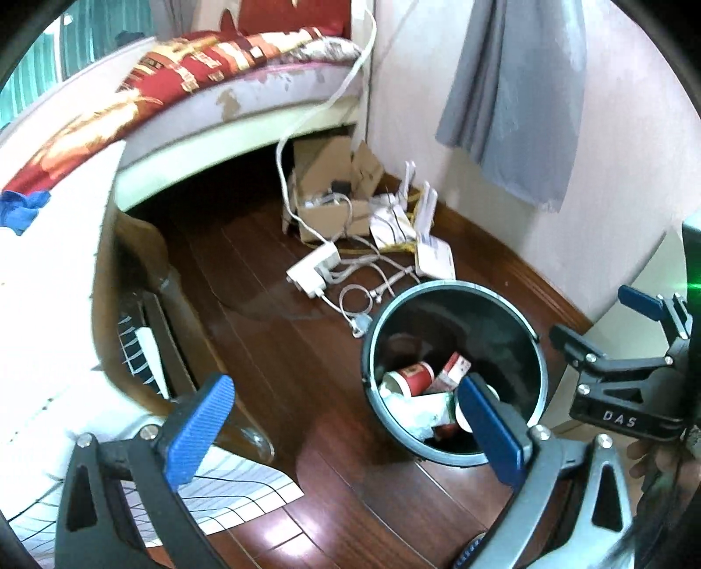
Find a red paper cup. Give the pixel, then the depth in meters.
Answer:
[414,377], 0.453 meters

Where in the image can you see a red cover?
[175,75]

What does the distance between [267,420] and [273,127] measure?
2.315 ft

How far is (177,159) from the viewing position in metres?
0.48

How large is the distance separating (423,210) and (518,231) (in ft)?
0.91

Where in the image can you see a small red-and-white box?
(454, 372)

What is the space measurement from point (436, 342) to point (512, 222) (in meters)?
0.44

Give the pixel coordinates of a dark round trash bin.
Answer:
(456, 302)

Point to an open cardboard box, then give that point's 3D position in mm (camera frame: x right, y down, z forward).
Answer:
[329, 193], at (-45, -348, 845)

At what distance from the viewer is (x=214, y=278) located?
0.67m

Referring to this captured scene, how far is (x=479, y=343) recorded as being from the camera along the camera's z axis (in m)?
0.39

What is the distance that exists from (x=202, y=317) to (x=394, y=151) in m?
0.78

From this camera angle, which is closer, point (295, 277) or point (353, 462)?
point (353, 462)

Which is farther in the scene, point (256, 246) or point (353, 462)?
point (256, 246)

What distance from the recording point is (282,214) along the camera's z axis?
817 millimetres

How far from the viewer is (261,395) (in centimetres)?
49.1

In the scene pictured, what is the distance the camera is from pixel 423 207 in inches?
26.65

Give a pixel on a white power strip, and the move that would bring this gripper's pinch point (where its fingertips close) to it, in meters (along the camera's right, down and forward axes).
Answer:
(313, 267), offset (-0.067, -0.104, 0.486)

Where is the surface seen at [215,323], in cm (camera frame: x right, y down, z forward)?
(-30.4, 6.1, 58.6)

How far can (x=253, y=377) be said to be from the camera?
0.51 metres

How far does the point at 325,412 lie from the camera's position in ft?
1.56

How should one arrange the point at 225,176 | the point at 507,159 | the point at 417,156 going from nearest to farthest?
1. the point at 507,159
2. the point at 417,156
3. the point at 225,176

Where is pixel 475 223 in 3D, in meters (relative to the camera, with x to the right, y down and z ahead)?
(0.396, -0.222, 0.710)
